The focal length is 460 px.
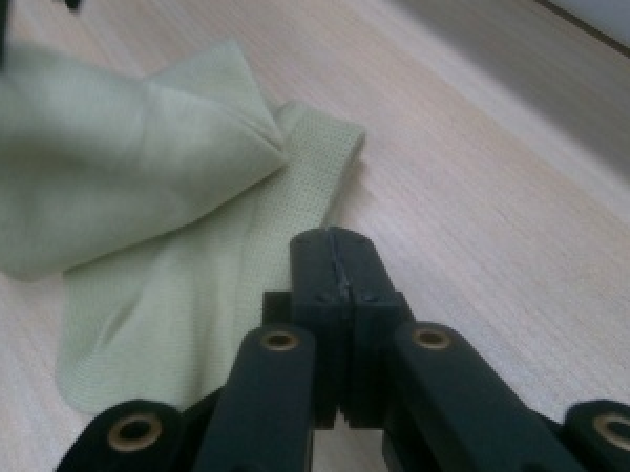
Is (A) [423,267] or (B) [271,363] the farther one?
(A) [423,267]

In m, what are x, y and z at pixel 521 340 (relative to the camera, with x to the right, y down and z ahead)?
(0.048, 0.024, 0.110)

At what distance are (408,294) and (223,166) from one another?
0.184ft

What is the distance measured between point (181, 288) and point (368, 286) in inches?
1.98

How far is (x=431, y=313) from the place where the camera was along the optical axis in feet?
0.377

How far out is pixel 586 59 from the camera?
14.1cm

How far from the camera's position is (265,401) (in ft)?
0.179

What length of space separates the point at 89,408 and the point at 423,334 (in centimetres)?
7.5

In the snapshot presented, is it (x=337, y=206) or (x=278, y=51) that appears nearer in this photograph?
(x=337, y=206)

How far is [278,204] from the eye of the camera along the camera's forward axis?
0.382ft

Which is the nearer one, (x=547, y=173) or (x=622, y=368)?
(x=622, y=368)

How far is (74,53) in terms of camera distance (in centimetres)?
17.9

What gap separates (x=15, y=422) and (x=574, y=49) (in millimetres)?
193

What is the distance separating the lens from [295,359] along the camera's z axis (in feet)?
0.205

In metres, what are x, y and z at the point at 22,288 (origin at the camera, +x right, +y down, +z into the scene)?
(-0.090, 0.016, 0.134)

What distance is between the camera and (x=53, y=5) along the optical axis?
0.194 metres

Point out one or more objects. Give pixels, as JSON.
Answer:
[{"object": "cloth", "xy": [124, 194]}]

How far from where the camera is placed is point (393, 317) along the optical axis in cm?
7.3
